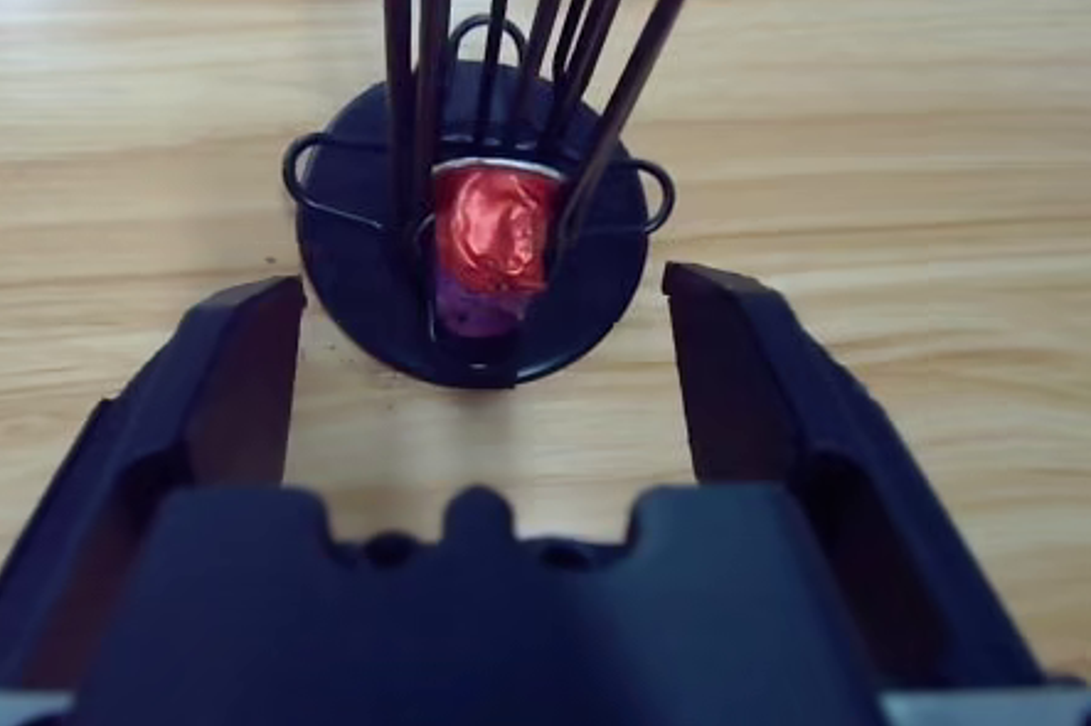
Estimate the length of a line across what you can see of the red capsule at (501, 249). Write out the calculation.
Actual span ≈ 2.5 cm
Edges: (434, 249), (547, 249)
Span in the image = 547 - 434 = 113 px
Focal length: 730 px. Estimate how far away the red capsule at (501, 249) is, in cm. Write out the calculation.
Distance from the camera = focal length * actual span / span in the image = 730 * 2.5 / 113 = 16.2 cm
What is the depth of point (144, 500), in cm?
7.9
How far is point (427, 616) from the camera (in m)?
0.05
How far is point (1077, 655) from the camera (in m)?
0.22
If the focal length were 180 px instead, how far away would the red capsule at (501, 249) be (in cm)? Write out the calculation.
Distance from the camera = focal length * actual span / span in the image = 180 * 2.5 / 113 = 4.0 cm
